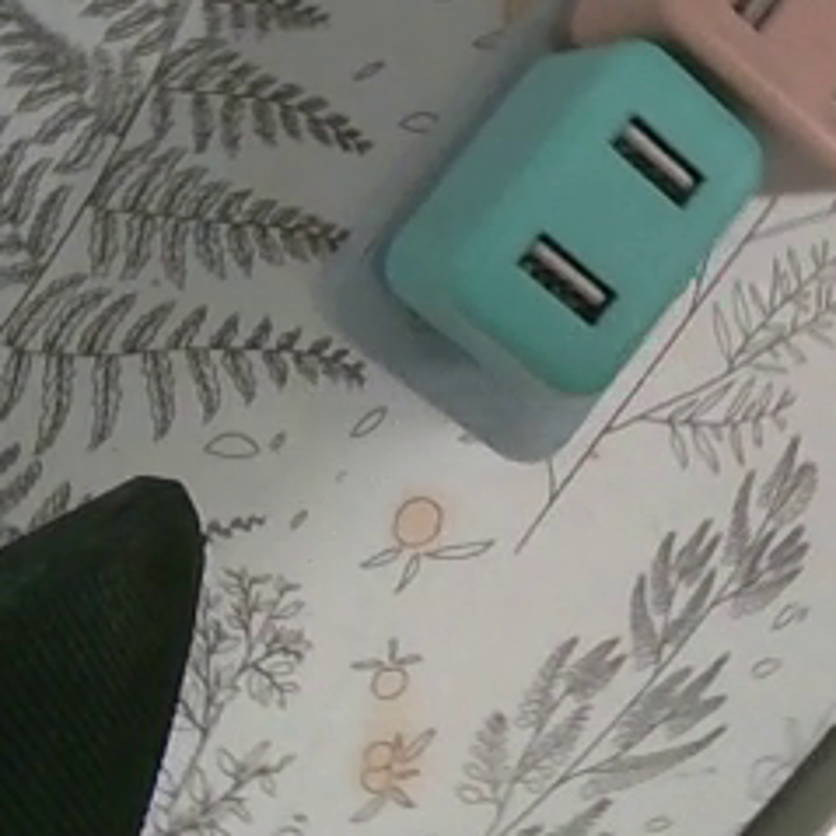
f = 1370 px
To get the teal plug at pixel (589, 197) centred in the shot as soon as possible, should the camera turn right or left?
Right
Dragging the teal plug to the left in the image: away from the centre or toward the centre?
Toward the centre
